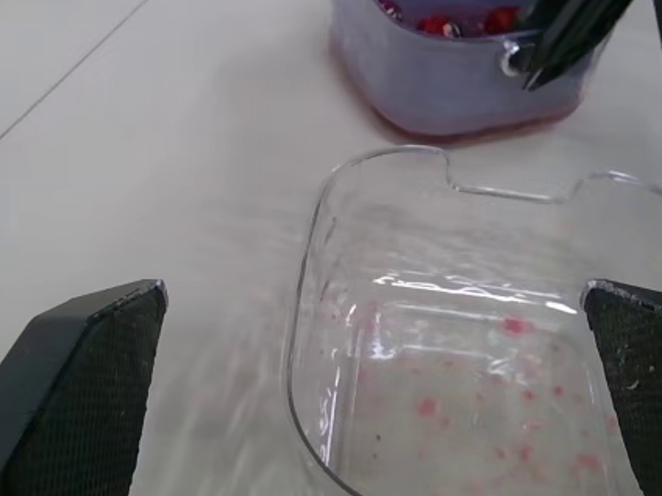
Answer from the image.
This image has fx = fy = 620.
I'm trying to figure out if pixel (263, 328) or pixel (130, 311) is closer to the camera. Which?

pixel (130, 311)

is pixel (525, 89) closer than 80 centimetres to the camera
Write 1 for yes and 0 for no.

1

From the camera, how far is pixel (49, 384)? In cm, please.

6 centimetres

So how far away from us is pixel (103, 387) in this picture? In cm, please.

7 centimetres

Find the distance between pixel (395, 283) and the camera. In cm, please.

29 centimetres

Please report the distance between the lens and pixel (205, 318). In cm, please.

27 centimetres

